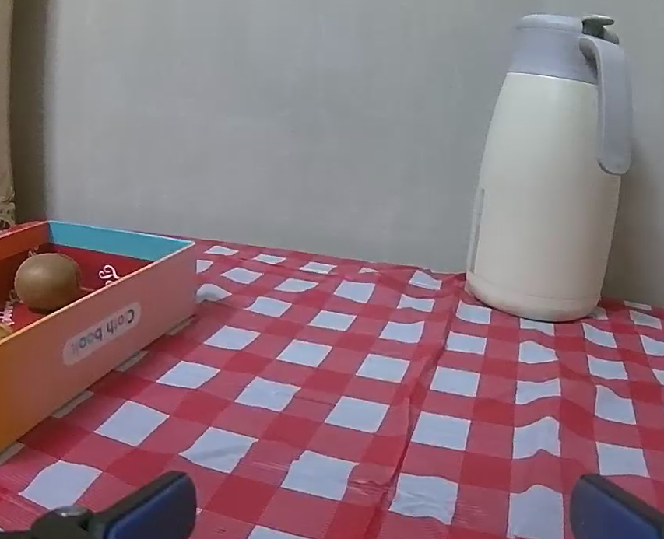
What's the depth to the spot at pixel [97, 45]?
~0.698 meters

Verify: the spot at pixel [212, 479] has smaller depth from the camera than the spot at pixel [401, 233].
Yep

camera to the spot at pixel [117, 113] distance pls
~0.713 meters

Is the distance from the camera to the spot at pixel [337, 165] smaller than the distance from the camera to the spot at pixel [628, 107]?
Nope

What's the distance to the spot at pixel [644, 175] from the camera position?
~0.538 meters

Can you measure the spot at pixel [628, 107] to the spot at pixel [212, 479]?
~0.378 meters

